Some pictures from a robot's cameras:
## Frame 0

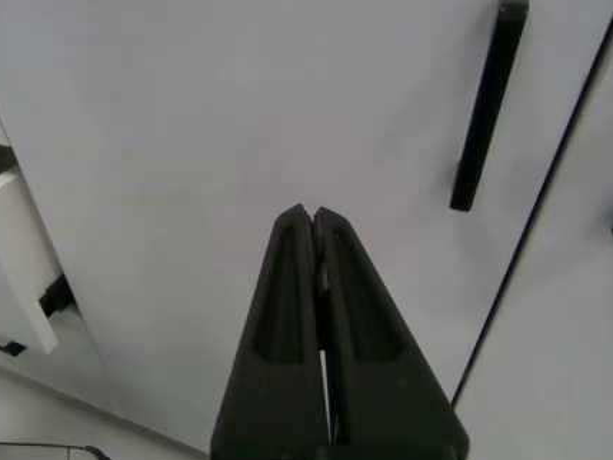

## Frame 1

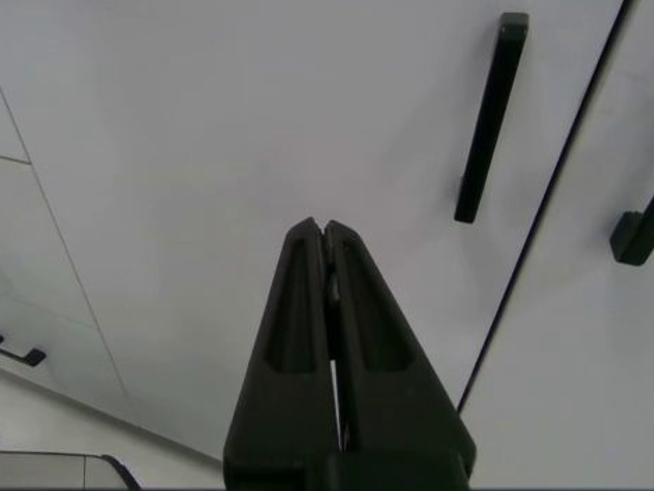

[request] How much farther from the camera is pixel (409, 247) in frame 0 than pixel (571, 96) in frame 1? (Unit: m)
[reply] 0.081m
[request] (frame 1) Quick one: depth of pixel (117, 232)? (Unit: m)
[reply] 0.391m
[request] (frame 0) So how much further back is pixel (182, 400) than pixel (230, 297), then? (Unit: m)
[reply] 0.157m
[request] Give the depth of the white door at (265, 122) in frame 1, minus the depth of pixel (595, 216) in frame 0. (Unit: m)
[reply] 0.040m
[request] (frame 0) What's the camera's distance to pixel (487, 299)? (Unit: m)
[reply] 0.297m
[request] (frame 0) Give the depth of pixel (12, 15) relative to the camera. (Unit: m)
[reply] 0.292m
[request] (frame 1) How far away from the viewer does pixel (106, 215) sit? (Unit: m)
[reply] 0.382m
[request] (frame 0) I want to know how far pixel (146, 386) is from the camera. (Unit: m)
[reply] 0.562m
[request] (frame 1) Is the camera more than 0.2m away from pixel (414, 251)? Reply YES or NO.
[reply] YES
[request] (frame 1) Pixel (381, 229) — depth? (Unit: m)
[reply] 0.300m
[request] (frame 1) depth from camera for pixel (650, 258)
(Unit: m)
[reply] 0.249m
